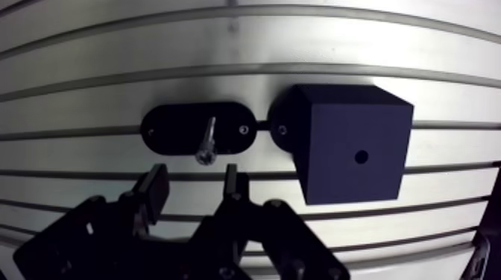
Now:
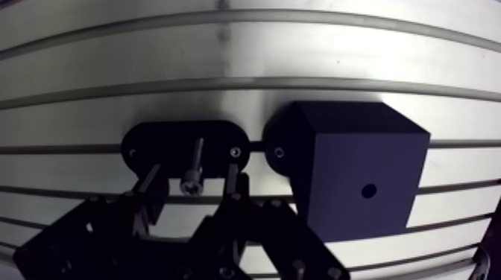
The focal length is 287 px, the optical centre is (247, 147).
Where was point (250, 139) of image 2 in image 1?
[257, 119]
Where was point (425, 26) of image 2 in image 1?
[412, 17]
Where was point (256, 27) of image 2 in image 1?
[262, 20]
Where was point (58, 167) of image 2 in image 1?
[79, 149]
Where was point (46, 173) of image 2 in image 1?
[67, 156]
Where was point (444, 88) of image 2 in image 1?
[433, 74]
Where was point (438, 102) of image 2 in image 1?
[427, 86]
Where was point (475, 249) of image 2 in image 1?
[473, 232]
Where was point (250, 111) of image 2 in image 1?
[257, 93]
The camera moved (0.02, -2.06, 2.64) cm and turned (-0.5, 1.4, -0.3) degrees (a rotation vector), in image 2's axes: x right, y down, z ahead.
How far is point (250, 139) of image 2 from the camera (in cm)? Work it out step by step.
In image 1: (257, 119)
Lens distortion: small
Without the rotation = (257, 119) rotated by (0.5, -1.4, 0.3) degrees = (250, 117)
Shift in y = 117 - 139 = -22 px
Pixels from centre = 117 - 147 = -30 px
Depth = (focal length * move down - pixels from centre * move ahead) / shift = (287 * (-2.06) - (-30) * 2.64) / (-22) = (-591.22 - (-79.2)) / (-22) = -512.02 / (-22) = 23.3 cm
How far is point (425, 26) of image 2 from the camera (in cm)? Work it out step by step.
In image 1: (412, 17)
Lens distortion: too large to triangulate
Depth by eye ~ 18.9 cm
